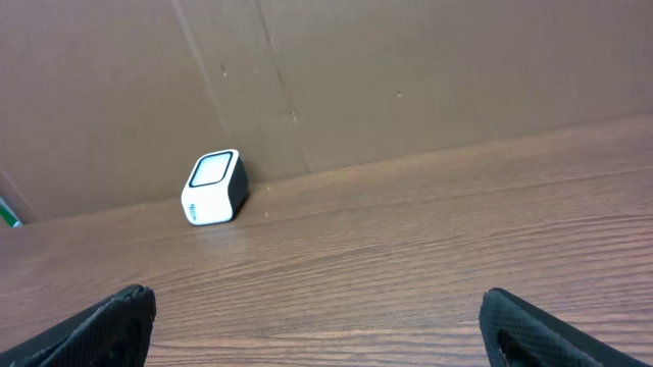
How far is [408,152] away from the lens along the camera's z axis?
0.63 metres

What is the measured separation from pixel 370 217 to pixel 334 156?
21.4cm

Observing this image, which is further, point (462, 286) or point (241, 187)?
point (241, 187)

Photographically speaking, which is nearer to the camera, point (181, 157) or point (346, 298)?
point (346, 298)

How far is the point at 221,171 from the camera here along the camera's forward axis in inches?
22.80

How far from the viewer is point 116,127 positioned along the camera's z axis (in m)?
0.70

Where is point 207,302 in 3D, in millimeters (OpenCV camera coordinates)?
(-138, 143, 393)

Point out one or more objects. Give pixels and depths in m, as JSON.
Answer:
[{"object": "brown cardboard wall", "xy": [409, 70], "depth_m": 0.559}]

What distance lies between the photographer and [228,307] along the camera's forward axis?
376 mm

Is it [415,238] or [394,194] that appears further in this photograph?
[394,194]

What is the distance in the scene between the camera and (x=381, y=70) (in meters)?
0.56

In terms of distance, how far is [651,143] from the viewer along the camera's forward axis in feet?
1.52

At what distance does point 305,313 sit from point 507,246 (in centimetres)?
22.7

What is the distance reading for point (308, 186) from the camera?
618 millimetres

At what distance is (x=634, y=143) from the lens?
1.555 ft

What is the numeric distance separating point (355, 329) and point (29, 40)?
2.628 feet

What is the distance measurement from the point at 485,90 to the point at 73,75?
78.3 centimetres

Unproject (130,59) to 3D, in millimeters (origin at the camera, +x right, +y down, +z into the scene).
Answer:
(-367, -233, 623)
